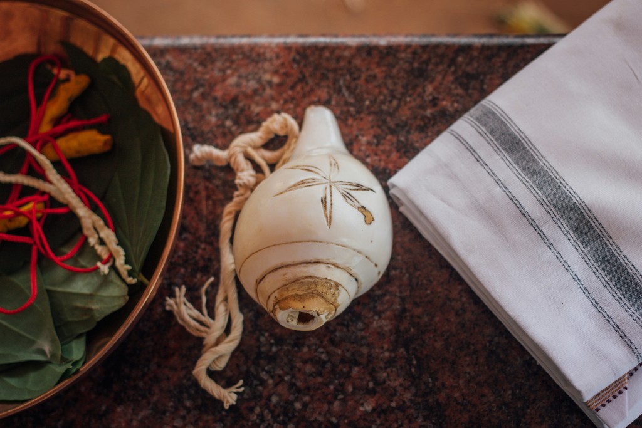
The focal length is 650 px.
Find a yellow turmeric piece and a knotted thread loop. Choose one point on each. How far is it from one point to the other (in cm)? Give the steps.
Yellow turmeric piece: at (79, 145), depth ~ 38.9 cm
Knotted thread loop: at (226, 282), depth ~ 39.7 cm
Difference across the image ~ 12.0 cm
Depth difference = 39.7 - 38.9 = 0.8 cm
Total distance = sqrt(difference across the image**2 + depth difference**2) = sqrt(12.0**2 + 0.8**2) = 12.0 cm
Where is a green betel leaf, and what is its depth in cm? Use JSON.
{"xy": [131, 161], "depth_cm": 38.5}
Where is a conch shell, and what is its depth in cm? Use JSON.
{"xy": [314, 231], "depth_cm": 32.9}
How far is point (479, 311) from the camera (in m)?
0.405
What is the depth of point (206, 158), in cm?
41.7
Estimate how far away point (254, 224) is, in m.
0.342
